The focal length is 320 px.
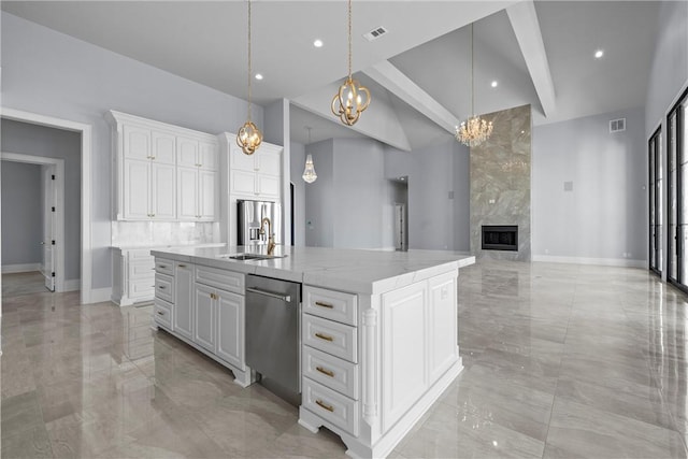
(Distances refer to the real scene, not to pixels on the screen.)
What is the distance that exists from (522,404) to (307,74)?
5.30 metres

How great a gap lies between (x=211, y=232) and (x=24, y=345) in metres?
3.13

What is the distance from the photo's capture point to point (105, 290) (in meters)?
4.66

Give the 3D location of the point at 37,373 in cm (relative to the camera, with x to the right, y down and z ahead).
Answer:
(-224, 105, 232)

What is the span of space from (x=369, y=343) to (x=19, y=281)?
8.14 m

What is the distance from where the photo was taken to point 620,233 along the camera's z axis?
7.76 metres

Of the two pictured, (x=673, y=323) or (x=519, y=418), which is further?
(x=673, y=323)

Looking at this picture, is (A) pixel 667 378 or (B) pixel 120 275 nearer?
(A) pixel 667 378

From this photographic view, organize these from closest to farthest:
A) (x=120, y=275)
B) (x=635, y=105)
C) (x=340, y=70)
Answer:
(x=120, y=275)
(x=340, y=70)
(x=635, y=105)

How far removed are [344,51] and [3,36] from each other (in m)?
4.25

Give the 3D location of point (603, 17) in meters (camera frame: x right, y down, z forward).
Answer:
(4.74, -3.87, 5.80)

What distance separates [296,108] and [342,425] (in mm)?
7837

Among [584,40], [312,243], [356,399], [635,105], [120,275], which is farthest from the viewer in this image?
[312,243]

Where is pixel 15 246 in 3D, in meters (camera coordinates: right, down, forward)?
(-7.76, 0.41, 7.50)

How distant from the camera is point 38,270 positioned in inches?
306

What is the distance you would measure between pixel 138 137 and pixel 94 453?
14.3ft

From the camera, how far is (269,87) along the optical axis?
578 centimetres

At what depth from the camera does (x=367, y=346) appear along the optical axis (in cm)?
146

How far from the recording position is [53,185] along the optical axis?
17.9 ft

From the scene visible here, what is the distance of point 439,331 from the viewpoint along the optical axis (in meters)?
2.05

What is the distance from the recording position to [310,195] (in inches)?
438

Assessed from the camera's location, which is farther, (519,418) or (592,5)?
(592,5)

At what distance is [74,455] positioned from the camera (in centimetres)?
150
